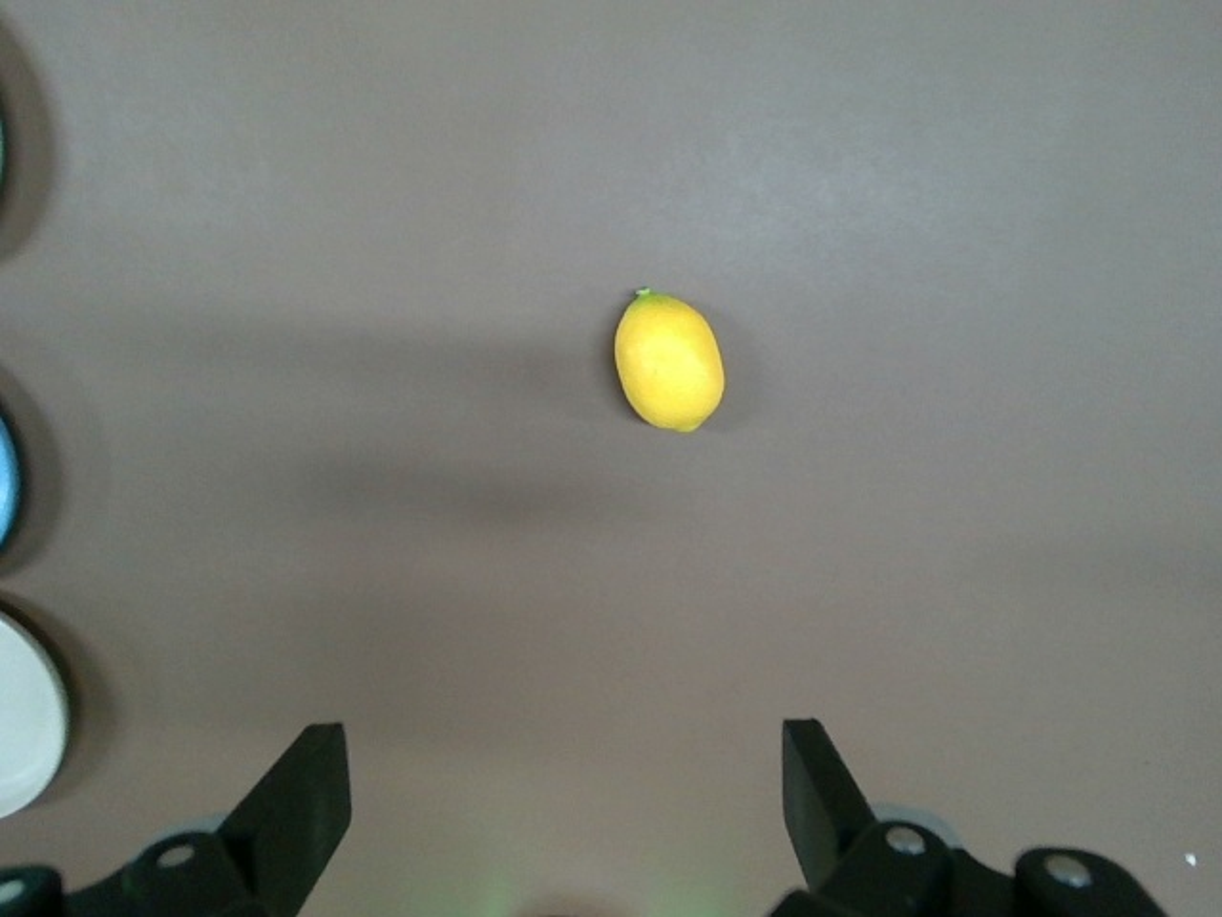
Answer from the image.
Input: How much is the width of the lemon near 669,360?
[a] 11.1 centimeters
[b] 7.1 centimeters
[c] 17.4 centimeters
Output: b
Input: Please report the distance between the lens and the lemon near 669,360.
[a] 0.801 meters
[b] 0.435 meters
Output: b
